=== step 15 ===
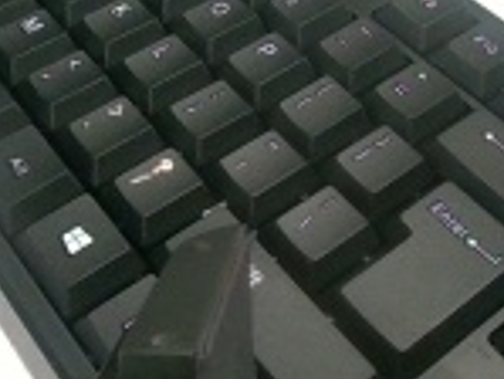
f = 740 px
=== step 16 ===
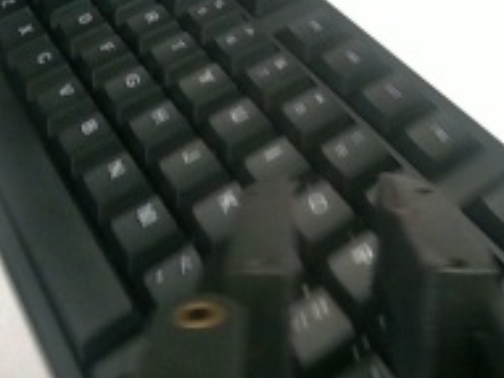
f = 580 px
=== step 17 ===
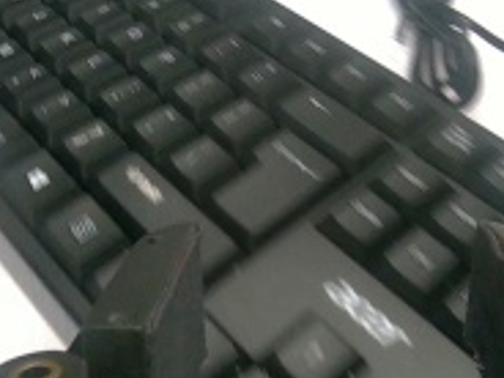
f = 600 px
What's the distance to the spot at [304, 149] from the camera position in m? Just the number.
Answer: 0.174
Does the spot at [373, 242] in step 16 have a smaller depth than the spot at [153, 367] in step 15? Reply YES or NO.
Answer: NO
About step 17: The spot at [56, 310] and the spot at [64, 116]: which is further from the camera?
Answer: spot at [64, 116]
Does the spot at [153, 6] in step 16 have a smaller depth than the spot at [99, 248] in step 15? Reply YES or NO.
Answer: NO
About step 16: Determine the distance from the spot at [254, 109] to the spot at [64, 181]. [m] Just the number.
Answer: 0.058
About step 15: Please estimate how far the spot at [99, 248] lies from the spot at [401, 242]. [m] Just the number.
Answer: 0.057
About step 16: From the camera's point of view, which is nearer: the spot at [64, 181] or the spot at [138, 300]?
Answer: spot at [138, 300]
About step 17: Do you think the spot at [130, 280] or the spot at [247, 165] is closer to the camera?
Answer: spot at [130, 280]
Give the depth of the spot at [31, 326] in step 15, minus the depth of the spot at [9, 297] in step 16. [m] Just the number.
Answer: -0.024
